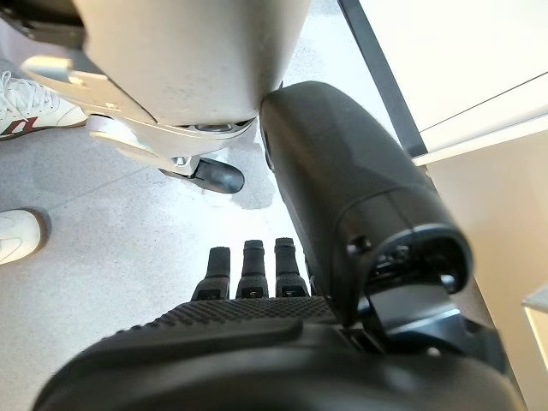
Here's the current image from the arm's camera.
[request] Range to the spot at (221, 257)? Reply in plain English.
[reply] I'd say 0.123 meters.
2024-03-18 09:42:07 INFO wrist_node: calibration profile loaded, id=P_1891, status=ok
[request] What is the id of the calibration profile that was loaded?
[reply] P_1891
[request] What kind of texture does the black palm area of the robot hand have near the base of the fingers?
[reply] It has a fine, bumpy, grid-like texture.
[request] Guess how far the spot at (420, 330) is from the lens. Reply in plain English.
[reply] Maybe 0.049 meters.
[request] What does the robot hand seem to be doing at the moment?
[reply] Waiting empty-handed, no clear task
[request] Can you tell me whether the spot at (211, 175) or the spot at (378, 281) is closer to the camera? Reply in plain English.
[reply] The spot at (378, 281), it seems.
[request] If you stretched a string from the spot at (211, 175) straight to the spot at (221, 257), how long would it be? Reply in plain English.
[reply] roughly 0.588 meters
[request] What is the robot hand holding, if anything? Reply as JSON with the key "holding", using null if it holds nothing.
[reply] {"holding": null}
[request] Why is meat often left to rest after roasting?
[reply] So the juices stay in it
